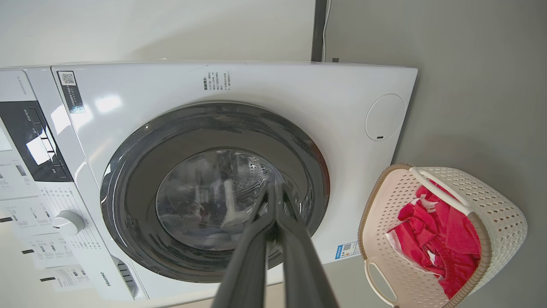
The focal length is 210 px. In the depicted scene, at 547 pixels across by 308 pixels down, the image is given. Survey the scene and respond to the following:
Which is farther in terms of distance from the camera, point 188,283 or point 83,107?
point 188,283

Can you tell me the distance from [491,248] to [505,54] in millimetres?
315

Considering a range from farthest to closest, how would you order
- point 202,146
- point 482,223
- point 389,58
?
point 389,58, point 202,146, point 482,223

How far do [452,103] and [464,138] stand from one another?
0.077 m

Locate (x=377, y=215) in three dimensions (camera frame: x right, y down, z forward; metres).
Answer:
(0.260, 0.111, 0.530)

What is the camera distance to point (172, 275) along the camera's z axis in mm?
514

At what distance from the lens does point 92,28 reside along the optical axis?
62.3 centimetres

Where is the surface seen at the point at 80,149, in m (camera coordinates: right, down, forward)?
(-0.342, -0.040, 0.371)

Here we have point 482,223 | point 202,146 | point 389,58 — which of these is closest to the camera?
point 482,223

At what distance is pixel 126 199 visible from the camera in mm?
404

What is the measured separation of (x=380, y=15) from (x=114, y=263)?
38.20 inches

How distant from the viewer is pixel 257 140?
410 mm

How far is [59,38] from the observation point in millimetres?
611

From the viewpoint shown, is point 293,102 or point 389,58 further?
point 389,58

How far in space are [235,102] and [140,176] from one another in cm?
22.2

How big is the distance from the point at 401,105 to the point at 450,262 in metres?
0.350

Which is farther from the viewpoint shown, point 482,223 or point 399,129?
point 399,129

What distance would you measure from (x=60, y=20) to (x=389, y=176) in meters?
0.990

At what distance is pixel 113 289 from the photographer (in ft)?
1.826

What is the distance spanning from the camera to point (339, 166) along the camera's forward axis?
530mm

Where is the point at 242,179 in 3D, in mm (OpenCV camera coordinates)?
(-73, 20, 517)

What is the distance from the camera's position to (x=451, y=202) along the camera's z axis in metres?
0.298

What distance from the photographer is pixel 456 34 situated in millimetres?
402
